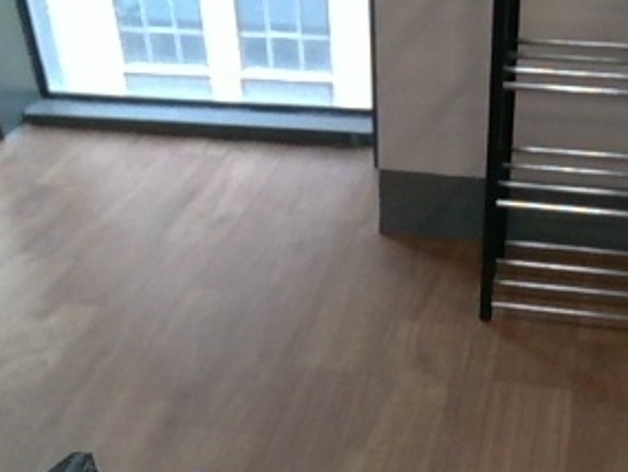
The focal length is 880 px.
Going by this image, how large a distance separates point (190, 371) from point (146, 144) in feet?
2.463

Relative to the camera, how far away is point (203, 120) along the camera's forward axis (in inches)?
71.99

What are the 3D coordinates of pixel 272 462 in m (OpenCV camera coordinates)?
(-0.046, 0.254, 0.982)

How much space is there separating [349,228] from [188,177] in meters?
0.358

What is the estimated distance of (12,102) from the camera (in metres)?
1.908

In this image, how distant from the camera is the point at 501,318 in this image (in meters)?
1.196

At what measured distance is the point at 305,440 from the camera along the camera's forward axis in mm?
1009

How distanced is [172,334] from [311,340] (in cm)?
19.2

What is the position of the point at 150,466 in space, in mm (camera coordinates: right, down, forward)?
(-183, 260, 995)

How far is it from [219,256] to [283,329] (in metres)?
0.231

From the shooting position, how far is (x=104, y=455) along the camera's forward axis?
3.331ft

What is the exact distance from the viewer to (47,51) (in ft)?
6.565

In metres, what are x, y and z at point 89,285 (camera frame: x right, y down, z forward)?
(-0.330, 0.075, 1.331)

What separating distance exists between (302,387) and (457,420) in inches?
7.80

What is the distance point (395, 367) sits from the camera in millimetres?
1116

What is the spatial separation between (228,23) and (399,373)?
113.5 cm

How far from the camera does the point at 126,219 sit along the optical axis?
1508 millimetres

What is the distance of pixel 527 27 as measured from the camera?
1.236 metres
